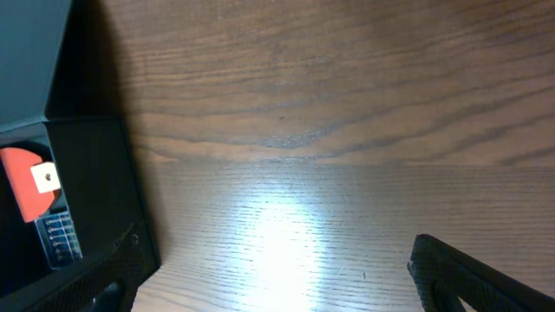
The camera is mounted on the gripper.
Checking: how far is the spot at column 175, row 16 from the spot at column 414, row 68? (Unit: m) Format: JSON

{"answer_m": 0.22}

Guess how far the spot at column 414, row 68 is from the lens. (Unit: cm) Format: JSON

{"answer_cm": 22}

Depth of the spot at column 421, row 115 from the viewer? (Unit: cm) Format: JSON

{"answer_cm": 22}

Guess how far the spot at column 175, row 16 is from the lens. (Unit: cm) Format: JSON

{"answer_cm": 27}

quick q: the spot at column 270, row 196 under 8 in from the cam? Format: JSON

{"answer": false}

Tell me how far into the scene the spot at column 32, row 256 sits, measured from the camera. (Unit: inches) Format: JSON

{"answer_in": 14}

